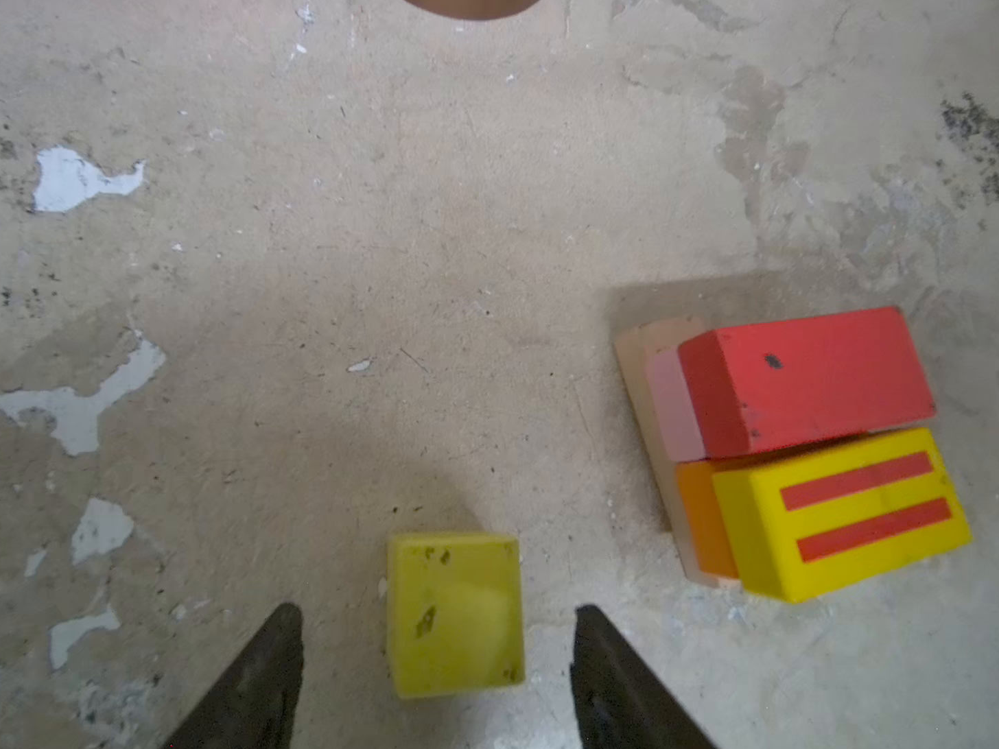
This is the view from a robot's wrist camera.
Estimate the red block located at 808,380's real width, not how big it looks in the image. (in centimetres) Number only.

2.9

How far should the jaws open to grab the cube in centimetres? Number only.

3.1

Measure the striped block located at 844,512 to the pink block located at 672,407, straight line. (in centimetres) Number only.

4.3

